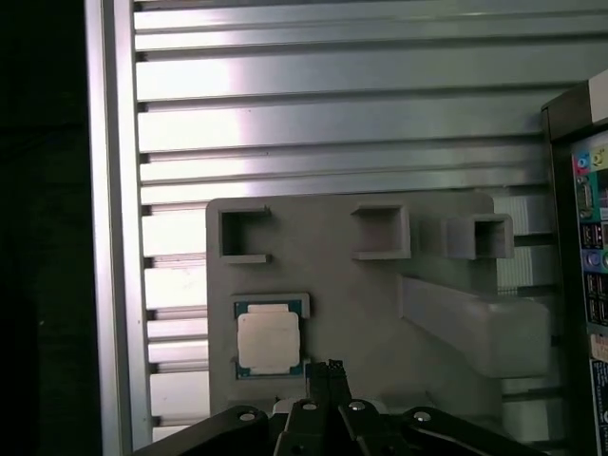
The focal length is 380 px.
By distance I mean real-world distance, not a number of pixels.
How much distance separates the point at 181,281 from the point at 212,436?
0.204 meters

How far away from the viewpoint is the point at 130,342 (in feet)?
0.927

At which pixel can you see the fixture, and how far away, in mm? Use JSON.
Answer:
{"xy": [361, 313], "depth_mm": 281}

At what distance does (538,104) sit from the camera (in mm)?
294

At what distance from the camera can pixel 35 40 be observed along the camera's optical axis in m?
1.120

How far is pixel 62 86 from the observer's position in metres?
1.113

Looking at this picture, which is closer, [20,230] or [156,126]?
[156,126]

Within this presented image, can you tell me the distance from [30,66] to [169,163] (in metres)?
1.177

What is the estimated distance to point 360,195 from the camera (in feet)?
0.937

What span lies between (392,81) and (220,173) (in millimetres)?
151

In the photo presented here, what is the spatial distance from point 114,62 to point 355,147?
0.650 feet

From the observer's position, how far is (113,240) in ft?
0.935

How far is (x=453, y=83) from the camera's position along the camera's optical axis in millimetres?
293

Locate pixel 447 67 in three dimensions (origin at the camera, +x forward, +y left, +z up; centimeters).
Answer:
(29.4, -11.4, 12.9)

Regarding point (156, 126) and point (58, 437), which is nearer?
point (156, 126)

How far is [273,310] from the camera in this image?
266 mm

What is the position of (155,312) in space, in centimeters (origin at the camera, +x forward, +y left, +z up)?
(28.6, 11.2, -6.1)

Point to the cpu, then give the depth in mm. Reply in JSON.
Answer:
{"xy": [268, 339], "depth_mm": 263}
